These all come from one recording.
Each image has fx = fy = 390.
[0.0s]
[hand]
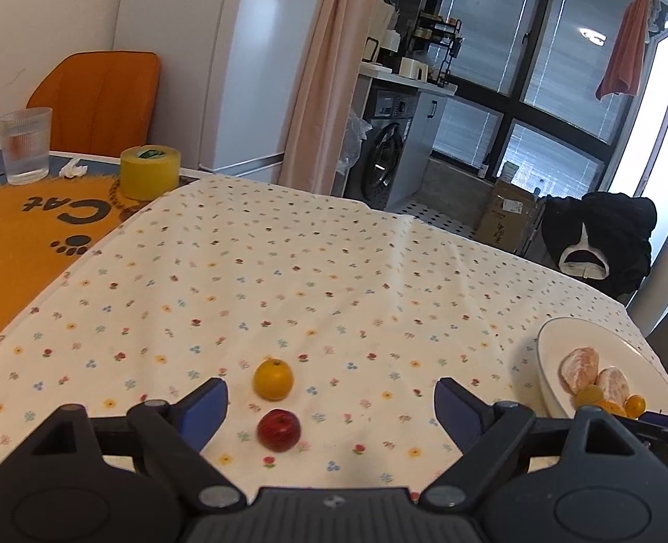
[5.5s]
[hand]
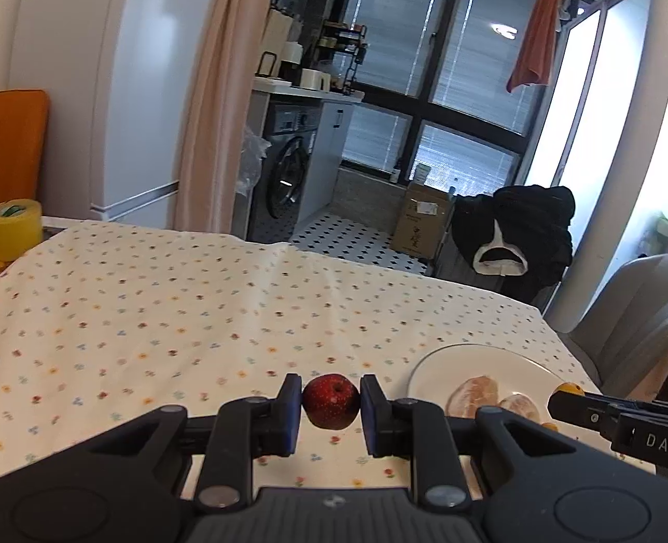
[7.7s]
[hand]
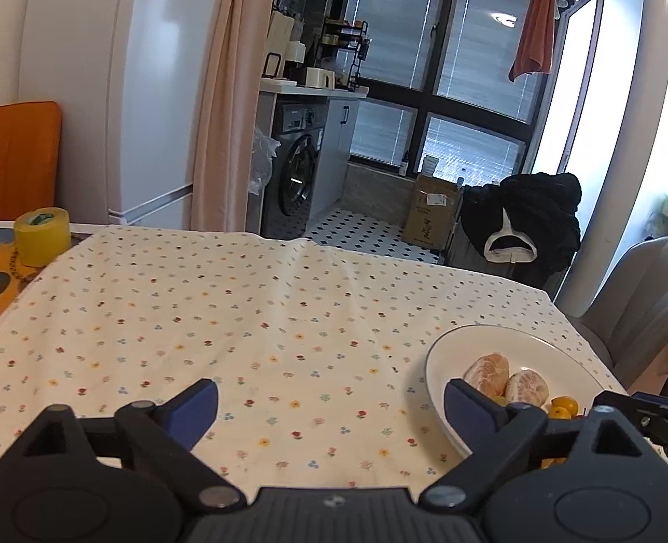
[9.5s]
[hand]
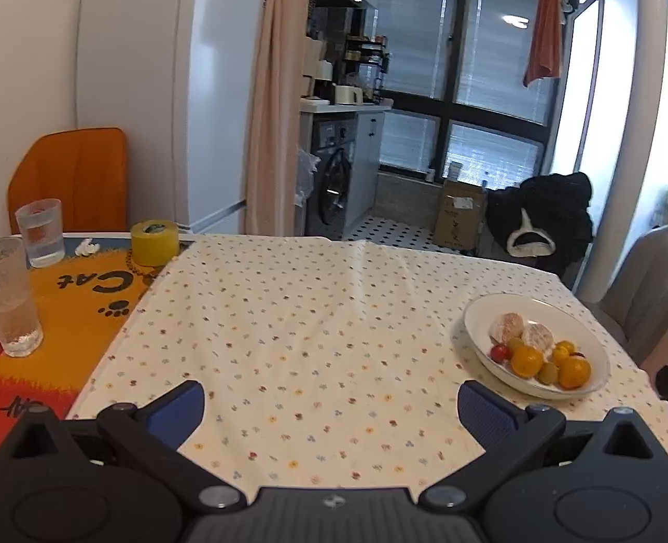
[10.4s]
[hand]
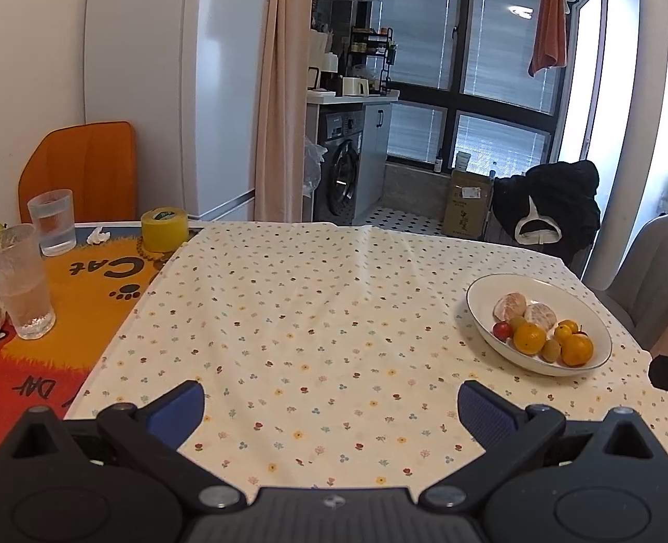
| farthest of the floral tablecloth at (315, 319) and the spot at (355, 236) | The spot at (355, 236) |
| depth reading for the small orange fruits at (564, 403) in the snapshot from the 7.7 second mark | 29.8 cm |
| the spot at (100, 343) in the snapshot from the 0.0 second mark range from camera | 23.0 cm |
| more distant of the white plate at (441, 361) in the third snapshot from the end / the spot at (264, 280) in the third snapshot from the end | The spot at (264, 280) in the third snapshot from the end |
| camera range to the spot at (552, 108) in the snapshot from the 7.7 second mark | 201.1 cm |
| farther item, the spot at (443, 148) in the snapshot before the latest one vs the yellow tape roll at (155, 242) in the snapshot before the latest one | The spot at (443, 148) in the snapshot before the latest one |
